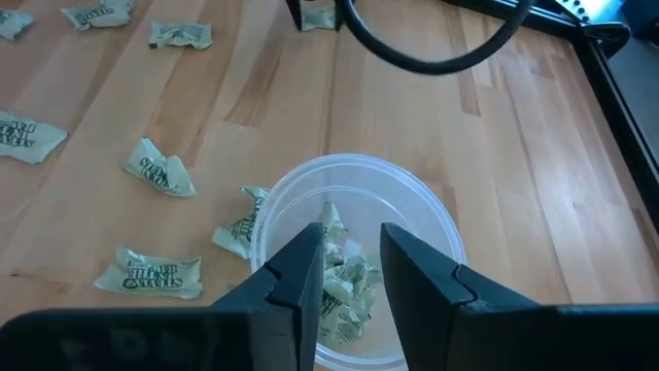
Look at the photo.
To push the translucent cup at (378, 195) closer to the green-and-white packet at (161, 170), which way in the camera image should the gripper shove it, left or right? left
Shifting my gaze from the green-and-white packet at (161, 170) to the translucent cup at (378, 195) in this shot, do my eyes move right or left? right
